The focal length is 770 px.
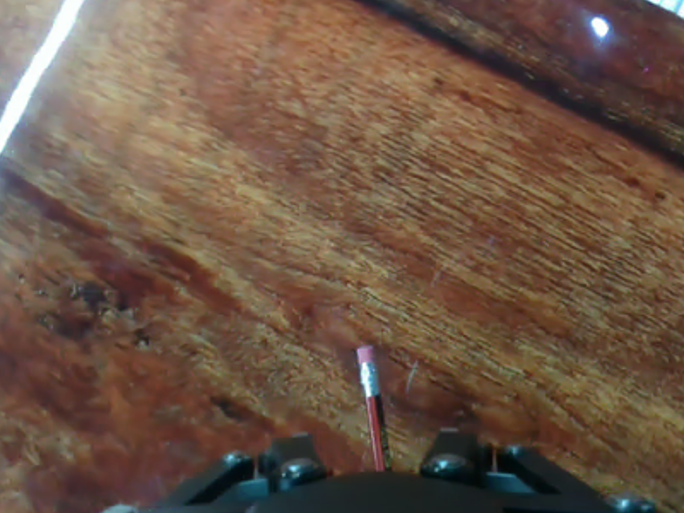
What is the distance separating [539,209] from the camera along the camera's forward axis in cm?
36.6

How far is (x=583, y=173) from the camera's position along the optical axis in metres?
0.362

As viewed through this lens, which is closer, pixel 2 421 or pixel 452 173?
pixel 452 173

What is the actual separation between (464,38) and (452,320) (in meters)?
0.136

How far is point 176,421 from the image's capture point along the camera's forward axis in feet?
1.296

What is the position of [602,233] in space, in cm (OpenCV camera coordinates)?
(12.5, -1.1, 36.4)

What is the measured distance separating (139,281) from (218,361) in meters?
0.056

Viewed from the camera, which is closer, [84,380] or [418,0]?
[418,0]

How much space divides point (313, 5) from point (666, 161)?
0.184 m

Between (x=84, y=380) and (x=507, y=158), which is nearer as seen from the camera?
(x=507, y=158)

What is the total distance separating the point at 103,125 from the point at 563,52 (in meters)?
0.227

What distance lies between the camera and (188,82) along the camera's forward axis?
38.1 cm

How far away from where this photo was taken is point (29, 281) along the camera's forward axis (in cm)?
39.7

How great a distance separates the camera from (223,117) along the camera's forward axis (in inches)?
14.99

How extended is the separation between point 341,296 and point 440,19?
14.2 centimetres

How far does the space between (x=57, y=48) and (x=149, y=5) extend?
0.051 m

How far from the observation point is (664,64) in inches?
13.98

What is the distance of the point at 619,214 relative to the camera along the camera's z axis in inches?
14.27

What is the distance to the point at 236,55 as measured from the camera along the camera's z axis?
1.239 feet

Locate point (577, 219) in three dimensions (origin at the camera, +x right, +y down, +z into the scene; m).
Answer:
(0.113, -0.018, 0.365)

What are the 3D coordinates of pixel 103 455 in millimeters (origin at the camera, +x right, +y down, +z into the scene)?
(-119, 100, 401)
